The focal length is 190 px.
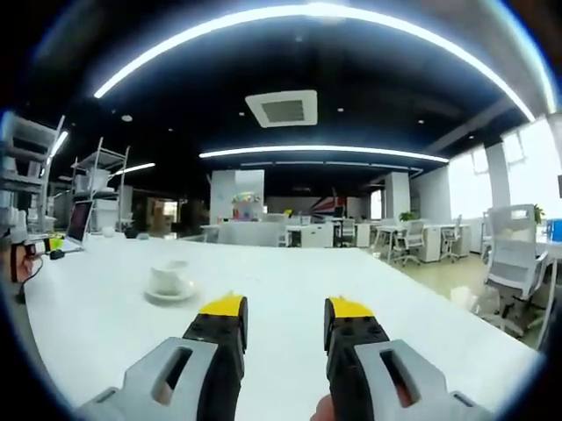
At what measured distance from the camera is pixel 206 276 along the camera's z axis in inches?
19.94

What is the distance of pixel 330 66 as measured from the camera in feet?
5.31

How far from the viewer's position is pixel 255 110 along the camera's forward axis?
7.806ft

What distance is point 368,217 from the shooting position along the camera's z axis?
5009 millimetres

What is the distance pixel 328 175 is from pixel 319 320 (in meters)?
5.18

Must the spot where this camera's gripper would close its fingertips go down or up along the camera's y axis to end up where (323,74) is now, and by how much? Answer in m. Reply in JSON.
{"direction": "up", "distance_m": 1.731}

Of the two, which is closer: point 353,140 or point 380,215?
point 353,140

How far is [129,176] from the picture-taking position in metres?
4.27

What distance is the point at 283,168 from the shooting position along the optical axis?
519.9 cm

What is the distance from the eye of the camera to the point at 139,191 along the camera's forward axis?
4430 mm

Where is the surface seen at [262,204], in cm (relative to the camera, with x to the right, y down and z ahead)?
(-55.4, -16.4, 434.5)

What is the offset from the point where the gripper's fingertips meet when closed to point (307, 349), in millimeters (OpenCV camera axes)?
(20, 139, 80)

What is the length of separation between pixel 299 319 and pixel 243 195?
13.729 feet

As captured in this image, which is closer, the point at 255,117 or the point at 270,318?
the point at 270,318

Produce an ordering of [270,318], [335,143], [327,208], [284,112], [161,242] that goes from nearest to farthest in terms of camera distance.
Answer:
[270,318]
[161,242]
[284,112]
[335,143]
[327,208]

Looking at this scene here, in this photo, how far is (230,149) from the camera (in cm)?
410.6

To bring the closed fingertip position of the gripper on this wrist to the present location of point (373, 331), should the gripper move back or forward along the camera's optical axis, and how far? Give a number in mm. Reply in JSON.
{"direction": "back", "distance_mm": 63}

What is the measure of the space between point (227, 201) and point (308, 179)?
2363 mm

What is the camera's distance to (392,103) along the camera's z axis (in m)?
2.12

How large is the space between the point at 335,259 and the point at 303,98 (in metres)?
2.15

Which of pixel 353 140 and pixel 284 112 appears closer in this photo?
pixel 284 112

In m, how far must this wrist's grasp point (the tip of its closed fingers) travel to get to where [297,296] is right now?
0.31

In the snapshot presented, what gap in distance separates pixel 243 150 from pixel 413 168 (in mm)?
5101

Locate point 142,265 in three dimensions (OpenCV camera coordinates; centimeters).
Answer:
(-52.4, 19.7, 51.1)

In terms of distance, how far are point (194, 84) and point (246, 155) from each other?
2.72 m

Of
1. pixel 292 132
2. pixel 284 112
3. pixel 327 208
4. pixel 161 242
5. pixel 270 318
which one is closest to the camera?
pixel 270 318

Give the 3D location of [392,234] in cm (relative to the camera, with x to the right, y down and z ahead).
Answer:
(242.7, 51.8, 368.7)
